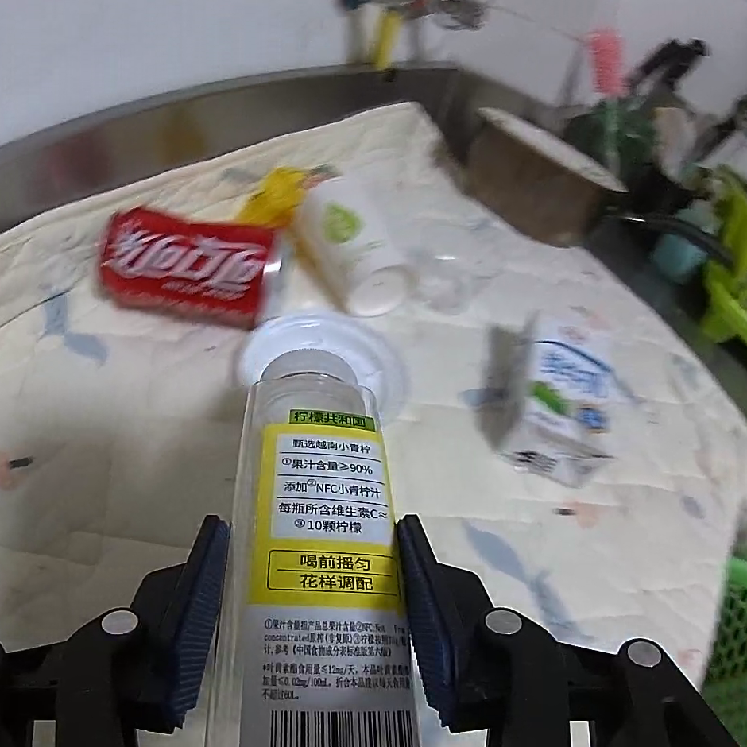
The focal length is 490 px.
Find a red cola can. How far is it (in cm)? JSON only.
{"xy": [159, 261], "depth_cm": 25.9}
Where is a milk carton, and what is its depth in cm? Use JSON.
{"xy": [561, 376], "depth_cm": 27.4}
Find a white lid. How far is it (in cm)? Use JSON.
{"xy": [300, 361], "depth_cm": 16.9}
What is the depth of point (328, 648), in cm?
9.4
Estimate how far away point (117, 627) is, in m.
0.074
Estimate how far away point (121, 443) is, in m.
0.245
